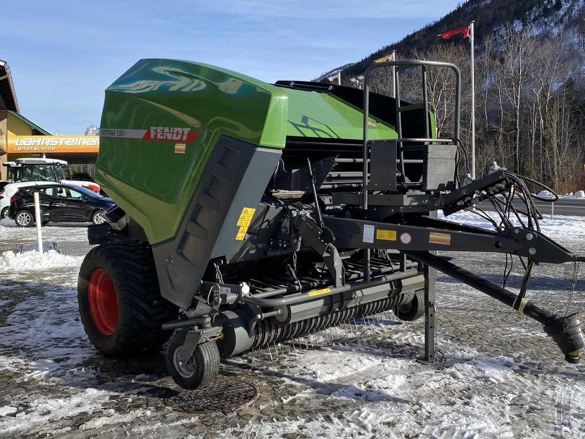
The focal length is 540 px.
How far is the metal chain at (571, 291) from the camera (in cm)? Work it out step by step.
Edges: (577, 262), (567, 315)
True span ~ 33.4 cm
Span in the image = sqrt((577 - 567)**2 + (315 - 262)**2) = 54 px
Depth = focal length * true span / span in the image = 540 * 33.4 / 54 = 334.0 cm
